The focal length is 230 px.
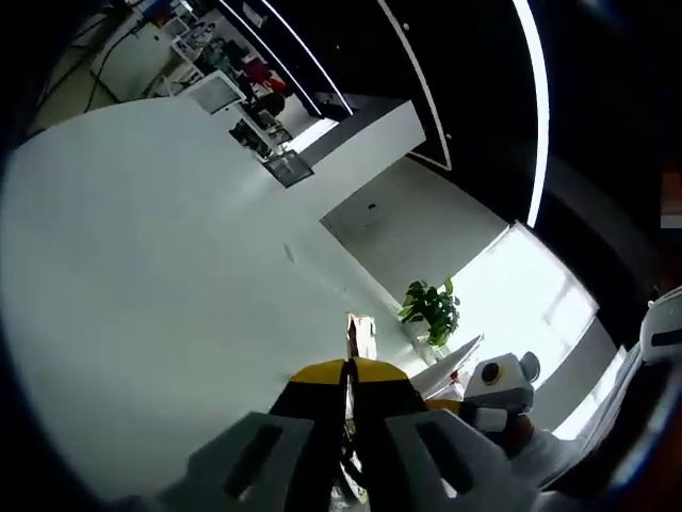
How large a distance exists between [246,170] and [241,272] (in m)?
0.455

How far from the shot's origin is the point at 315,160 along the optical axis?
2.600 meters

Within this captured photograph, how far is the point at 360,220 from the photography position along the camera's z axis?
3.518 metres

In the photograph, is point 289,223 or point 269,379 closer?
point 269,379

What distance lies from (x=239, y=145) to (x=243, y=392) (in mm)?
840

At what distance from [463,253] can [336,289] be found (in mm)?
2548

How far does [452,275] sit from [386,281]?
85.8 cm

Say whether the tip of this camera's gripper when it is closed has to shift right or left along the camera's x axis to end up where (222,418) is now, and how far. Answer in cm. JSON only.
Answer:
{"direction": "left", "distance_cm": 7.9}

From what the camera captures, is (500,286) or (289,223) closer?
(289,223)

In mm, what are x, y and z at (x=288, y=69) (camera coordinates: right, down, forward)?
(-1452, -4737, 4124)

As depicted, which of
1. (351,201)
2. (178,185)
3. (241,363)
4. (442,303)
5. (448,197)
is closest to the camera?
(241,363)

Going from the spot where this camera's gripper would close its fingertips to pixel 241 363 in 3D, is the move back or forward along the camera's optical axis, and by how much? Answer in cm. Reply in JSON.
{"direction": "forward", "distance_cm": 3.3}

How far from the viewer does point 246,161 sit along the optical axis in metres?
0.645

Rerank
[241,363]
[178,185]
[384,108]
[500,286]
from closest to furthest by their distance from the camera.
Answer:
1. [241,363]
2. [178,185]
3. [500,286]
4. [384,108]

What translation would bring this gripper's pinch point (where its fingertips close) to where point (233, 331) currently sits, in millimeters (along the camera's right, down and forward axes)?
(-98, 17, 53)

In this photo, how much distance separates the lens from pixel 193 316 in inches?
5.72

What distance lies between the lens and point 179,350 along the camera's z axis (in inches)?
4.44

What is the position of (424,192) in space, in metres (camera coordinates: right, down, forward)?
(1.244, -0.997, 3.279)

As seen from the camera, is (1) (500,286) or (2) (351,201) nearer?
(1) (500,286)

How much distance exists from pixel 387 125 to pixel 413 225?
1449mm

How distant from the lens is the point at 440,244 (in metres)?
2.781

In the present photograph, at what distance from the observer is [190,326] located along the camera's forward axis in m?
0.136

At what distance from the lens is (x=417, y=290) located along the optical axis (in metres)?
1.121

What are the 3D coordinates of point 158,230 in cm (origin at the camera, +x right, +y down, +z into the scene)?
(-17.7, -2.4, 15.7)

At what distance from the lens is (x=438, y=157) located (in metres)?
3.283

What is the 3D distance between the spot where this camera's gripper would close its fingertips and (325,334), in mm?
223

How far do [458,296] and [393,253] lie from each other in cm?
105.2
